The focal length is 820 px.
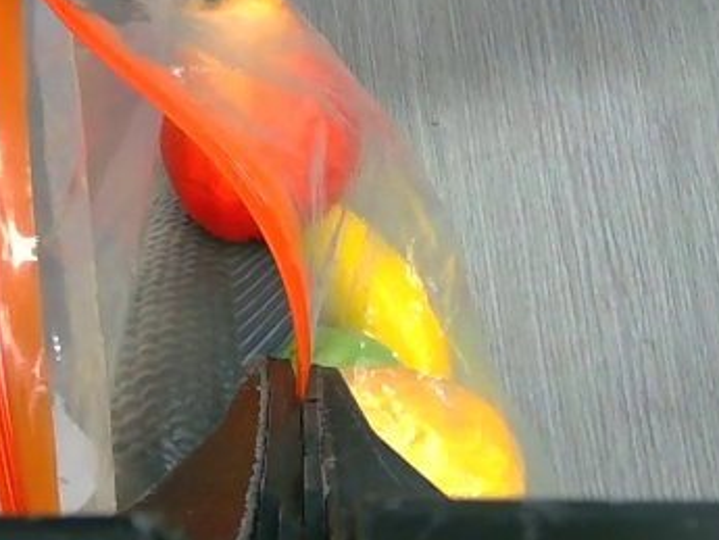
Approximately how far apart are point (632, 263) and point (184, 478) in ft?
0.967

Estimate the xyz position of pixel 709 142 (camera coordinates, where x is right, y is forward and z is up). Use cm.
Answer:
(15.0, 35.9, 5.5)

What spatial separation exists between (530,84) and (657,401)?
0.145 meters

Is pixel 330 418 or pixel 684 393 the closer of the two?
pixel 330 418

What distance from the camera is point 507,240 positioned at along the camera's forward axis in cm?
35.3

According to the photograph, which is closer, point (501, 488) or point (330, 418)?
point (330, 418)

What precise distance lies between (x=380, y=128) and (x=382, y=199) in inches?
1.29

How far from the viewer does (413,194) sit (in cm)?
35.3

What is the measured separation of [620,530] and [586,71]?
35.5 centimetres

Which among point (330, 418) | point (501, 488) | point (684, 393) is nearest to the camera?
point (330, 418)

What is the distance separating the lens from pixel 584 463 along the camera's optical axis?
33.8 centimetres

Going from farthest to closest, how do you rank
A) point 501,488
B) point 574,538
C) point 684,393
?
point 684,393
point 501,488
point 574,538

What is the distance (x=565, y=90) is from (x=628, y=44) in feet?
0.115

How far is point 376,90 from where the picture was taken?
36.2cm

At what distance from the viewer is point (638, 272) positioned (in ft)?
1.150

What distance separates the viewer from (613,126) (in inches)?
14.19

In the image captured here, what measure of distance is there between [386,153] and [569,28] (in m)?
0.101

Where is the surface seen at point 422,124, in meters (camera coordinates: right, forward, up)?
(0.027, 0.360, 0.064)

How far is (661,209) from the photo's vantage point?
0.355 m

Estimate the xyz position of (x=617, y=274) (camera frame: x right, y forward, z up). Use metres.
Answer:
(0.108, 0.350, -0.002)

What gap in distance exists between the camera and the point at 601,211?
35.5 cm

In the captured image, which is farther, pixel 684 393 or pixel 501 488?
pixel 684 393

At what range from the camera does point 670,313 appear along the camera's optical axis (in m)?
0.348
